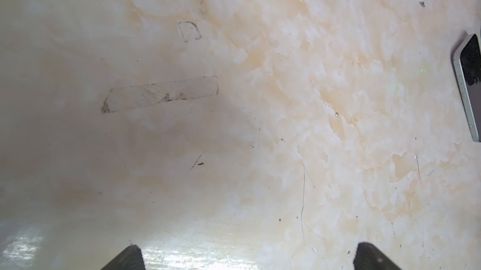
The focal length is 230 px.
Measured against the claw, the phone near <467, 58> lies right.
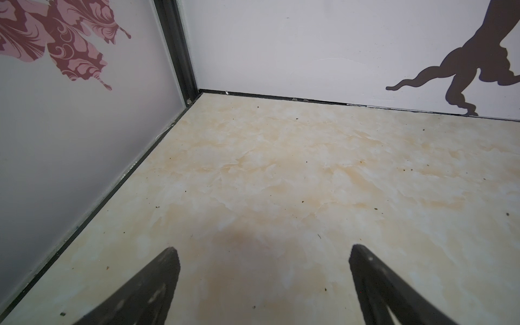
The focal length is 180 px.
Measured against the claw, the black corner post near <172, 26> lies left.
